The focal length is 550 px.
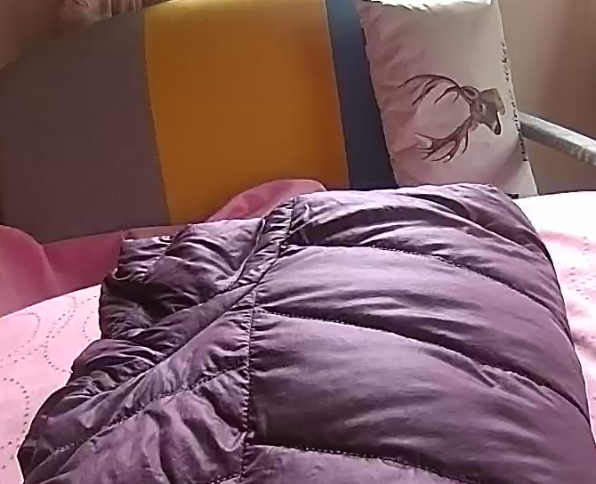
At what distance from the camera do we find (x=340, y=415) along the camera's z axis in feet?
0.566

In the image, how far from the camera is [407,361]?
19.1 cm

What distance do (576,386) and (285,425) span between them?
128 mm

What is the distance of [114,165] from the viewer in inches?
43.06

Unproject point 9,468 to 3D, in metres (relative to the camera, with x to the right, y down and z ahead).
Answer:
(-0.217, 0.137, 0.329)

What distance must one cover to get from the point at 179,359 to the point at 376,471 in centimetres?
10.4

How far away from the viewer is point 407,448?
158 millimetres

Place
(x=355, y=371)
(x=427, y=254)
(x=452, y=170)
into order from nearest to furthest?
1. (x=355, y=371)
2. (x=427, y=254)
3. (x=452, y=170)

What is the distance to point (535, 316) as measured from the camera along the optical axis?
23.5 centimetres

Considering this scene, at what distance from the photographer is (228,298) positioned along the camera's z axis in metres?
0.254

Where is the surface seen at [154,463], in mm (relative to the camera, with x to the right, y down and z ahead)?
(-51, 68, 166)

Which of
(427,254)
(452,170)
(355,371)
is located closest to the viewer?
(355,371)

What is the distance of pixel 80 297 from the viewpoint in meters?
0.559

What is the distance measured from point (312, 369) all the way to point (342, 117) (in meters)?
1.009

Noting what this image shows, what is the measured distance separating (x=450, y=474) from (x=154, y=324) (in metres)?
0.163

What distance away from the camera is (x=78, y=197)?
1090 millimetres

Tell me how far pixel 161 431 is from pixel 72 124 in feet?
3.438

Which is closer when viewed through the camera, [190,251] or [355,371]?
[355,371]

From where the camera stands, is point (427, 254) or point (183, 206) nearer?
point (427, 254)

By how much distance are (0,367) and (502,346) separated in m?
0.456

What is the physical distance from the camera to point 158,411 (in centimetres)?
18.9

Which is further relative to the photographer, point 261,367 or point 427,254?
point 427,254

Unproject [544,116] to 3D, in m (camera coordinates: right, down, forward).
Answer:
(0.704, -0.407, 1.502)
